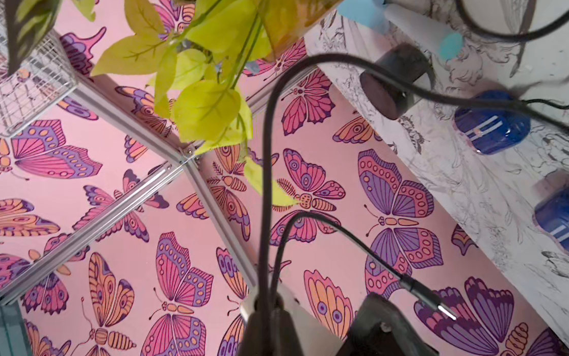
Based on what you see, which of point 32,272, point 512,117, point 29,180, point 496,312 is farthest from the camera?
point 32,272

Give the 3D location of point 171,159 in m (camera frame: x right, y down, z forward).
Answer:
(-0.275, -0.044, 0.813)

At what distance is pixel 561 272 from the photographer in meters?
0.461

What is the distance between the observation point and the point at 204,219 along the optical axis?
84.9 cm

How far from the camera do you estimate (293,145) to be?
853 millimetres

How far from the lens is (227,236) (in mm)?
802

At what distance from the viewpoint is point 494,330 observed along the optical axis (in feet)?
2.304

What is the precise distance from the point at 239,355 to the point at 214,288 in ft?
2.518

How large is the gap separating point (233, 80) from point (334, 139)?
61.2cm

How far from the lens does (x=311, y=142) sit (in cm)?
84.7

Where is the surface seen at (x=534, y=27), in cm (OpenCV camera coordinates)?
(18.6, -10.6, 25.6)

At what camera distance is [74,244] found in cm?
86.7

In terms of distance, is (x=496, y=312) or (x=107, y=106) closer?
(x=107, y=106)

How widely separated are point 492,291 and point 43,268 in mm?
1022

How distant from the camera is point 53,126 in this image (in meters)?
0.578

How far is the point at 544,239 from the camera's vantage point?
17.48 inches

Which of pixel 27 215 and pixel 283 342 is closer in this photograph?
pixel 283 342

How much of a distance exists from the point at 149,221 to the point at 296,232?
377 millimetres

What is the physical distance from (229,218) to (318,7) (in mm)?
639

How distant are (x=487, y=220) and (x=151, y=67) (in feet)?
1.696

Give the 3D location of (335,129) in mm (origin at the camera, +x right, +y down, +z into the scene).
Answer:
(121, -116, 842)

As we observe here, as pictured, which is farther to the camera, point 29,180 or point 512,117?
point 29,180

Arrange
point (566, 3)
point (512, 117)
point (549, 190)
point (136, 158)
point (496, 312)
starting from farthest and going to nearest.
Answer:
point (136, 158)
point (496, 312)
point (549, 190)
point (512, 117)
point (566, 3)
